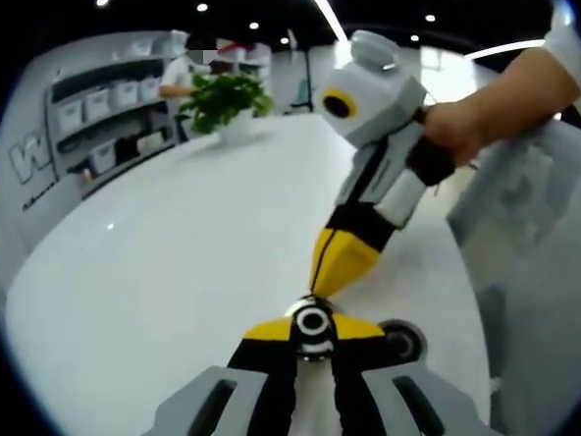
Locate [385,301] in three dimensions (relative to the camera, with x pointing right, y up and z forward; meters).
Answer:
(0.074, -0.067, 0.144)

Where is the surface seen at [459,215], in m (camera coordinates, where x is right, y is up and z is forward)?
(0.218, 0.005, 0.206)

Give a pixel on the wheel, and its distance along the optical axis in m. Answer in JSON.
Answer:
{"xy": [312, 322], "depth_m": 0.119}

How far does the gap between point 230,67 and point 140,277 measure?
3696 millimetres

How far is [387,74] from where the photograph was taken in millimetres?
105

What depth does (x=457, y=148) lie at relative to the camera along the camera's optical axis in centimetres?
12.2

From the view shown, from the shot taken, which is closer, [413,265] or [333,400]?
[333,400]

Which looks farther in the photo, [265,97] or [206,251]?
[265,97]

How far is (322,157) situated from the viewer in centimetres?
46.9

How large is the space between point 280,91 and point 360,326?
533.2 cm

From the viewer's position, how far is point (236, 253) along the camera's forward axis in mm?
216

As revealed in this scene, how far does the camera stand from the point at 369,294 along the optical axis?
153 mm

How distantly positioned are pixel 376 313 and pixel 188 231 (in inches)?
9.77

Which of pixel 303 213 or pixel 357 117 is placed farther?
pixel 303 213

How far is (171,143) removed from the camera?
2.07 metres

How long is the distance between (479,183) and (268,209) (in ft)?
0.94

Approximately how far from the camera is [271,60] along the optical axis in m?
4.04

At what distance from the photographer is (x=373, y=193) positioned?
12.0cm
